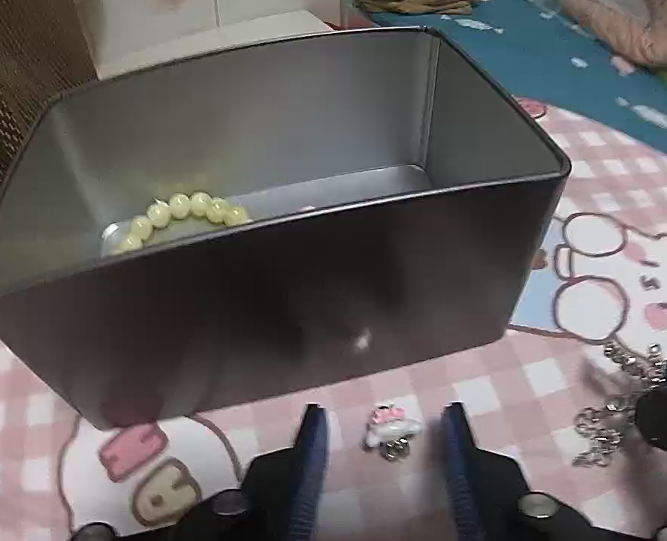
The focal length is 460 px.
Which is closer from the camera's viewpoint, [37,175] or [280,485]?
[280,485]

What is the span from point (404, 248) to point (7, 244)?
10.3 centimetres

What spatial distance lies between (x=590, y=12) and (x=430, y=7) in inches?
18.96

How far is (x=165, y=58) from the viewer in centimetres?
110.4

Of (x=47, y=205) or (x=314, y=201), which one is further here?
(x=314, y=201)

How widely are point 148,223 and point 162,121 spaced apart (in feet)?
0.14

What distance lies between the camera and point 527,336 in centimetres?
14.6

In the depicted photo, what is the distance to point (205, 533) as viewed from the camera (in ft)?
0.23

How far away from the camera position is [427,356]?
0.14 meters

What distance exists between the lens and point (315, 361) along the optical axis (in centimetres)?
12.7

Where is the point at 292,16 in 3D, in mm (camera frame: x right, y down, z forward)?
(-141, -763, 1247)

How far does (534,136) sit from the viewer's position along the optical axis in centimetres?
10.7

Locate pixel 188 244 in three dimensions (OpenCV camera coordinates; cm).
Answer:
(-2.8, -0.5, 8.5)

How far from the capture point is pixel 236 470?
0.12m

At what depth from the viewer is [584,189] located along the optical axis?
0.20 meters

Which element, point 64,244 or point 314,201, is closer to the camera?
point 64,244
